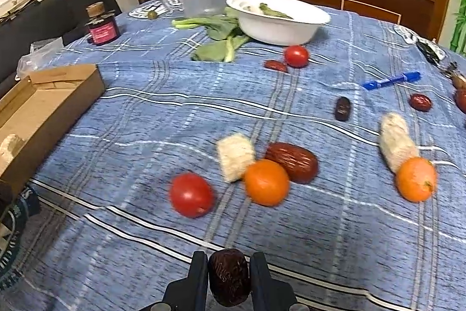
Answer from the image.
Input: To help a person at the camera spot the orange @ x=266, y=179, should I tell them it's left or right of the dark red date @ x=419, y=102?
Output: Left
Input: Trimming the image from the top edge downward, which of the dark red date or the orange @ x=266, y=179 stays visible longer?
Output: The orange
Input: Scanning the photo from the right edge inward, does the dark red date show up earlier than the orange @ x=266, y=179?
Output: Yes
